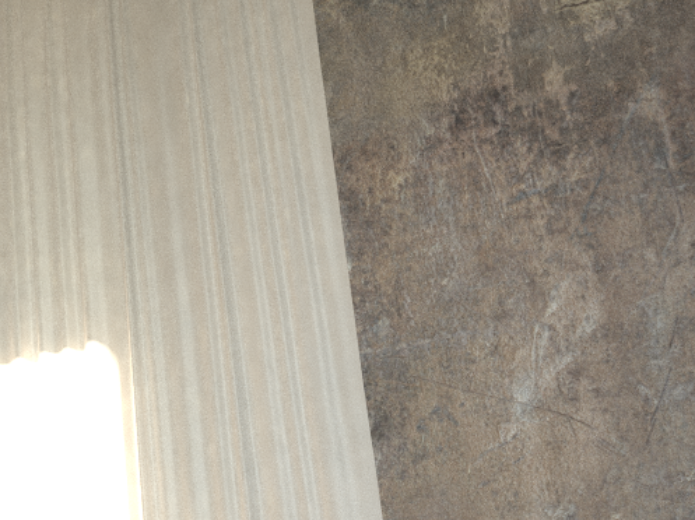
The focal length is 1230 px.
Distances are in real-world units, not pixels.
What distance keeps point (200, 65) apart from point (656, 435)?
14.0 feet

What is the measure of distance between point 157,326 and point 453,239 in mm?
2167

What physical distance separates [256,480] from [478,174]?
2.58 metres

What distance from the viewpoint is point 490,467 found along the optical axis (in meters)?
7.81

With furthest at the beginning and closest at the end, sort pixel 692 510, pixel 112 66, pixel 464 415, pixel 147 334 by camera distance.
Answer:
pixel 112 66, pixel 147 334, pixel 464 415, pixel 692 510

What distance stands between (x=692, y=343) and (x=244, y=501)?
3054 mm

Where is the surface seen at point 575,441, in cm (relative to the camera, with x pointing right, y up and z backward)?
(144, -115, -771)

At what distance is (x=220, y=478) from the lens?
8085 mm

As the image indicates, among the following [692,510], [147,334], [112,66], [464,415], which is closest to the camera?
[692,510]

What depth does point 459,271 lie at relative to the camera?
8.32 meters

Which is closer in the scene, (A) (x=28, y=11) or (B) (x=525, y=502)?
(B) (x=525, y=502)

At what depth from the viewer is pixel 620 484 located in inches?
297

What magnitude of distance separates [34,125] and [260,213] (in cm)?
207

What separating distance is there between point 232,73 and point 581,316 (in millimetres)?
3151

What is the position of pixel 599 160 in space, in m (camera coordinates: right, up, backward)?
(1.69, 0.66, -8.30)

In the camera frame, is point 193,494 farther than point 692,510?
Yes

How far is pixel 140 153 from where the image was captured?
361 inches

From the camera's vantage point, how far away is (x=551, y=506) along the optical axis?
761 cm

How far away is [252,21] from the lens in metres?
9.28

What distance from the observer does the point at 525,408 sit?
25.8 ft

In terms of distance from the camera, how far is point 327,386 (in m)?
8.12

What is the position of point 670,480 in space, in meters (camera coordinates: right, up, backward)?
(1.98, -1.35, -7.47)

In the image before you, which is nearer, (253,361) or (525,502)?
(525,502)
